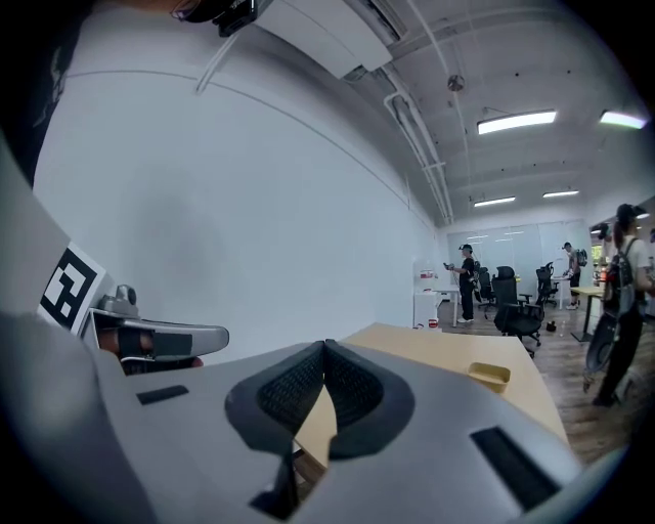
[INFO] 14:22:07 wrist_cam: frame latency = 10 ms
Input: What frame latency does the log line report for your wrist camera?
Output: 10 ms
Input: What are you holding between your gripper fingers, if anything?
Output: Nothing
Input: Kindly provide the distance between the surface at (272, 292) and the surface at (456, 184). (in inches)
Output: approx 210.1 in
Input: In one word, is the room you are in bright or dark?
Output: Bright
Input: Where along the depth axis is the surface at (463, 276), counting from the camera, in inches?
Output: I'd estimate 100.6 in.
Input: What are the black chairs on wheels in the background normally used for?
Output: They are normally used for sitting on while working at a desk.
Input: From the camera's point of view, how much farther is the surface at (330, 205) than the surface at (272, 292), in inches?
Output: Roughly 10.9 in farther from the camera.
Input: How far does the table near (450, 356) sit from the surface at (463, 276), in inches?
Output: Approximately 117.8 in.
